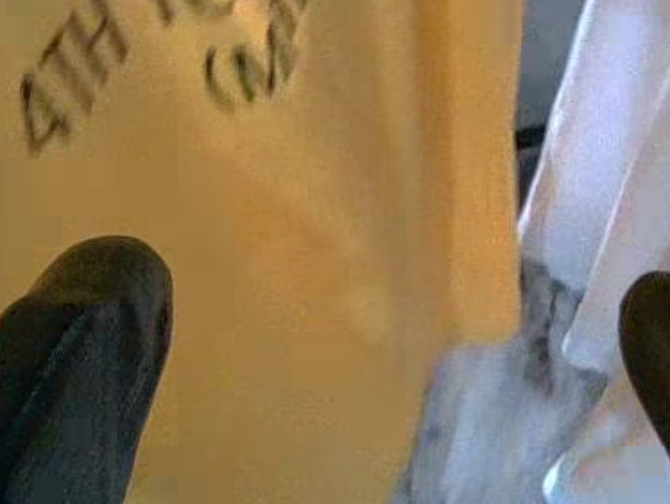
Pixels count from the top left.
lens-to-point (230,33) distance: 23.3 cm
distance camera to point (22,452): 6.2 cm
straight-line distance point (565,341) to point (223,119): 62.7 cm
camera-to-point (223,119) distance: 24.6 cm
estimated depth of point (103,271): 8.8 cm
